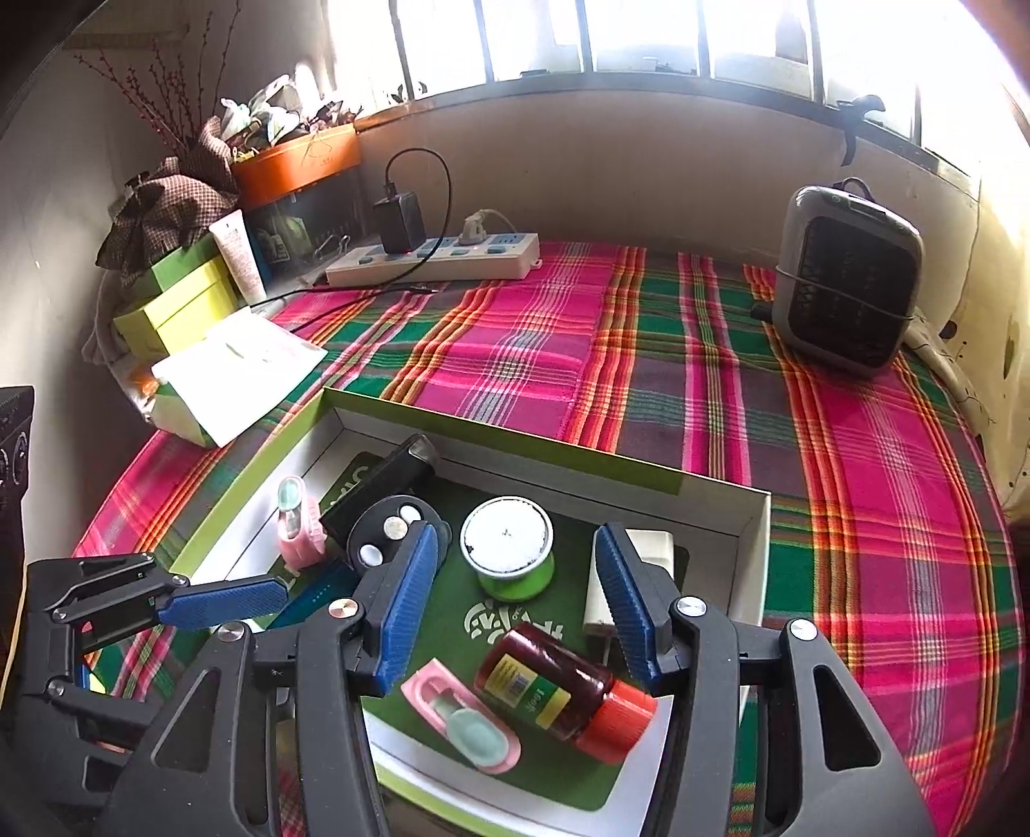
- Find the distance between the white block and the camera. Report lengths in mm. Number only.
= 142
- Could you tell me the width of the green white-lidded jar? Report lengths in mm. Number only.
= 33
- What is the depth value of the green white-lidded jar? Report lengths in mm. Number only.
= 139
- Which one is more in the foreground, the plaid-covered desk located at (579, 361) or the red-capped bottle?
= red-capped bottle
